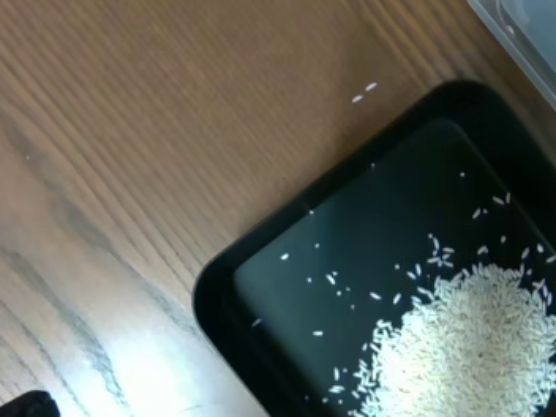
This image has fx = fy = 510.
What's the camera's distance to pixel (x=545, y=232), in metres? 0.284 m
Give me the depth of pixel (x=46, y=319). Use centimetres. 28.7 cm
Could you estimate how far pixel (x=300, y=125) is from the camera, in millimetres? 293 mm
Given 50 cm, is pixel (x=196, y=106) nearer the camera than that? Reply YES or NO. YES
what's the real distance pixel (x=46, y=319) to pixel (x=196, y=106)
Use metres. 0.146 m
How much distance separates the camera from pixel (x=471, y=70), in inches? 11.6 in
